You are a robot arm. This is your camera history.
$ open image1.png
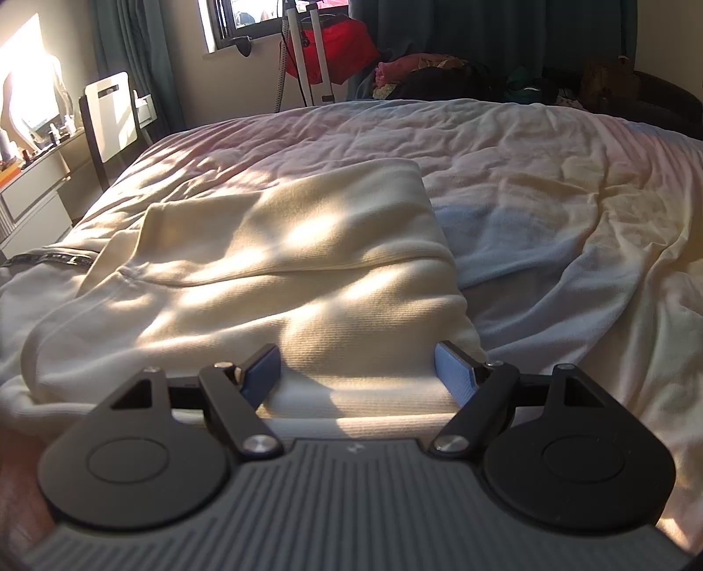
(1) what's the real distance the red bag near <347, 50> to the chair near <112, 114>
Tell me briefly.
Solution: approx 1017 mm
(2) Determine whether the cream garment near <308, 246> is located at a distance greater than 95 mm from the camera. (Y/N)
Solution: Y
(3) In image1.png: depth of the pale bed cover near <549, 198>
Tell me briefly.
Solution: 317 mm from the camera.
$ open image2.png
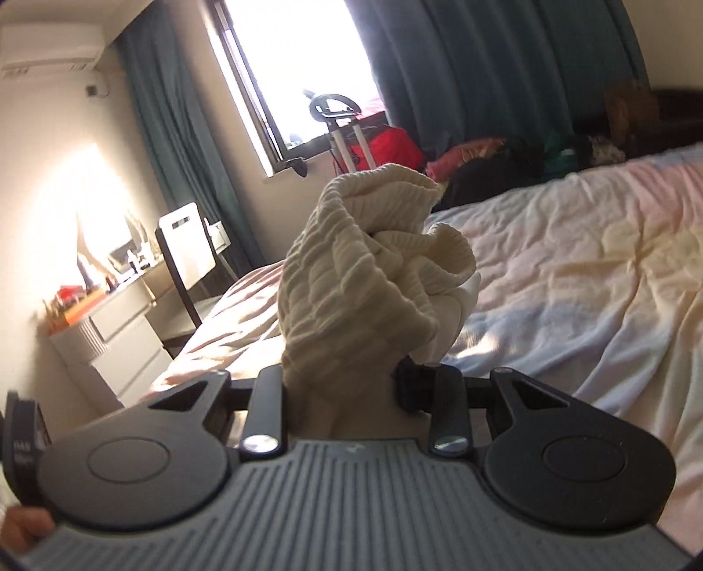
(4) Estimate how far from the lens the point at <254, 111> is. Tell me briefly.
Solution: Depth: 1761 mm.
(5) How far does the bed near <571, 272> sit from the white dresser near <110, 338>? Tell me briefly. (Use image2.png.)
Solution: approx 1404 mm
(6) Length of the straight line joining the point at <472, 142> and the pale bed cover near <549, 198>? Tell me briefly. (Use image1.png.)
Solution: Roughly 164 mm in a straight line.
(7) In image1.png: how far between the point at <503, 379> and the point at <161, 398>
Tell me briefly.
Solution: About 92 mm, straight-line.
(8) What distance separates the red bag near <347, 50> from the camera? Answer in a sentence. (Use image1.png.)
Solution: The depth is 1065 mm.
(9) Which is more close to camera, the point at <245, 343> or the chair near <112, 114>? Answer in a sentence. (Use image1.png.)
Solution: The closer one is the point at <245, 343>.
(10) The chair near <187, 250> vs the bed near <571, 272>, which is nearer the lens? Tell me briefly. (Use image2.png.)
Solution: Closer: the bed
